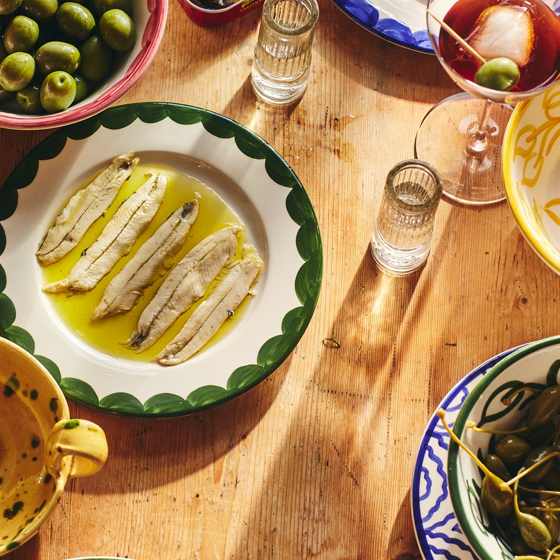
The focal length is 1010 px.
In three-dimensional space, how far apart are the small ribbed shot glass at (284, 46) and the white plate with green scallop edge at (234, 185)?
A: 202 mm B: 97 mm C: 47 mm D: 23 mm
B
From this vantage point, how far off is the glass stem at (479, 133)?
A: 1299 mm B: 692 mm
B
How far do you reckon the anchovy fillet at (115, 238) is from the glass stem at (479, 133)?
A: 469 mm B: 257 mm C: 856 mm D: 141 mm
B
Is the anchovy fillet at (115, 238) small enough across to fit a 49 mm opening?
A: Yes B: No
A
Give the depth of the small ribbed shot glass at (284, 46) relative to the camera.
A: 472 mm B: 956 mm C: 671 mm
C
